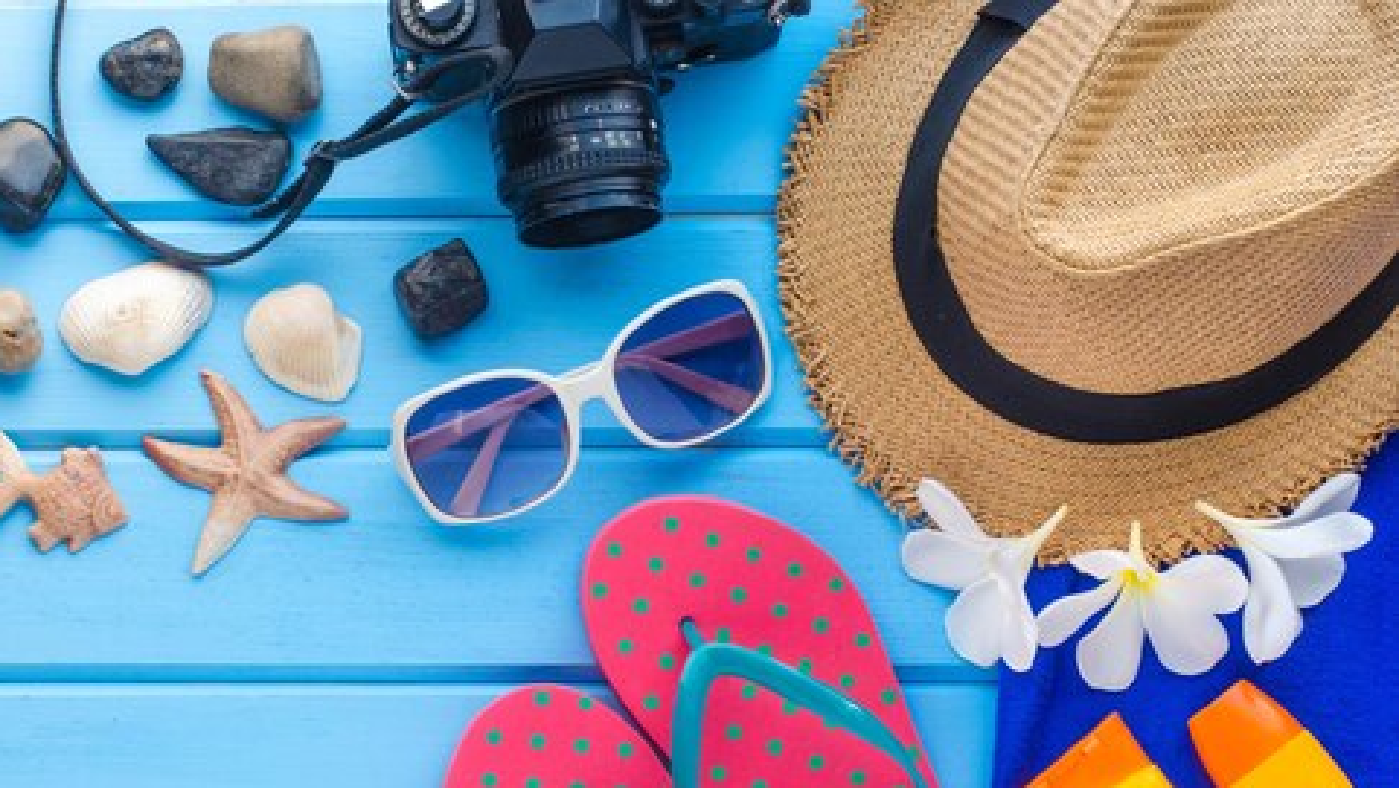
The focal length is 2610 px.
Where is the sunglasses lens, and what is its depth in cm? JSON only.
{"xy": [490, 446], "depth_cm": 101.1}
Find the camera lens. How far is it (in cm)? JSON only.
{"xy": [580, 164], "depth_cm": 95.5}
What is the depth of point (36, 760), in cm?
103.0
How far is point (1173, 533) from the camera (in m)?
1.007
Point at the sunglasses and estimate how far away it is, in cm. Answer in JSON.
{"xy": [545, 411], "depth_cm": 101.3}
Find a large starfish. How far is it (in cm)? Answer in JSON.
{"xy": [245, 472], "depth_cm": 102.1}
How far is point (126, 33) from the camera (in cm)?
104.3
